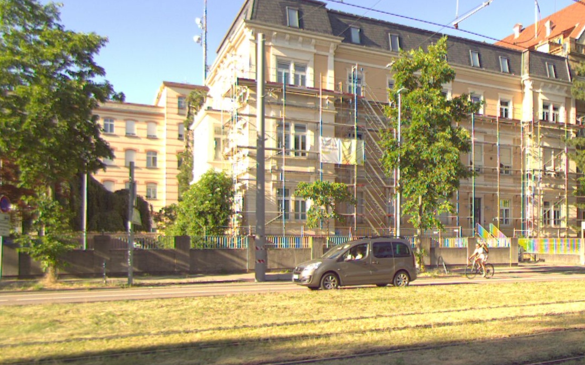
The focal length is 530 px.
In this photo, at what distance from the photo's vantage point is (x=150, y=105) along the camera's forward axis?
76550mm

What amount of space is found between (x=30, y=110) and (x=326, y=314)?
13.0 meters

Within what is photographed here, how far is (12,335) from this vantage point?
30.7 ft

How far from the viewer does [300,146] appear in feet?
128

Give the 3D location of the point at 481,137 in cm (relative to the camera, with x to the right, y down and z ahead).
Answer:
(1595, -380, 4355)

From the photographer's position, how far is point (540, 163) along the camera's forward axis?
44381mm

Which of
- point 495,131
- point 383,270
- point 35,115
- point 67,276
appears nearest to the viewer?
point 383,270

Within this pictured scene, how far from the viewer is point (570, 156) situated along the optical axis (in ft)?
138

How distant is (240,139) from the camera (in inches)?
1484

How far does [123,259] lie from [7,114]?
27.2 ft

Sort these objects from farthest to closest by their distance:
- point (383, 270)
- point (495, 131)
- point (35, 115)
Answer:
point (495, 131)
point (35, 115)
point (383, 270)

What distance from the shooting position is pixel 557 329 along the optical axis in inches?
316

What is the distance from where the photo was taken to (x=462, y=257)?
31544 mm

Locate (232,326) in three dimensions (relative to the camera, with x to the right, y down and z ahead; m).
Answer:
(-1.00, 2.37, 9.17)

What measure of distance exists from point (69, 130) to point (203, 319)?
45.8 feet

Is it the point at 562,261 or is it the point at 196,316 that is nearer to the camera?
the point at 196,316

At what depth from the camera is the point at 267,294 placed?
49.9 feet

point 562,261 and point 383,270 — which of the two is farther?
point 562,261

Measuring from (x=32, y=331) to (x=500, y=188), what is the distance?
4079 centimetres

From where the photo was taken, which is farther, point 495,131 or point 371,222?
point 495,131

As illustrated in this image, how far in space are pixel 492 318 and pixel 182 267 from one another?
63.0 feet

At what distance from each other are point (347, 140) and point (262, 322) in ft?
93.2

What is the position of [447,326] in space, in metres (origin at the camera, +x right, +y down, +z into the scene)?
(2.65, 2.37, 8.67)
